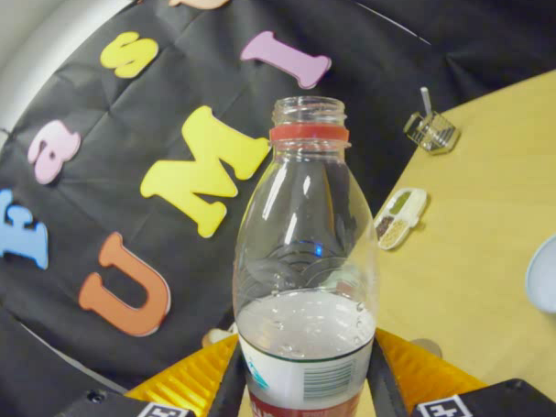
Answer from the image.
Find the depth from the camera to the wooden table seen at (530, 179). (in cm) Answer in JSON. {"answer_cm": 31.9}
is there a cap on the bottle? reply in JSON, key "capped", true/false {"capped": false}
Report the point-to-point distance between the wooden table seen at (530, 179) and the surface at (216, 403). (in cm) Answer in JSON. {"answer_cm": 48.5}
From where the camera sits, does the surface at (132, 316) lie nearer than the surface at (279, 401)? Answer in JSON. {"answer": false}
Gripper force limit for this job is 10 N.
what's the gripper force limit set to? The gripper force limit is 10 N.
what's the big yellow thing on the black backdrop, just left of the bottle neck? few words a letter M
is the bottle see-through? Yes, the bottle is clear.
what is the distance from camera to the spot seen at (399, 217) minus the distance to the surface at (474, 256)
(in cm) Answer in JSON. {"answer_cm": 26.6}
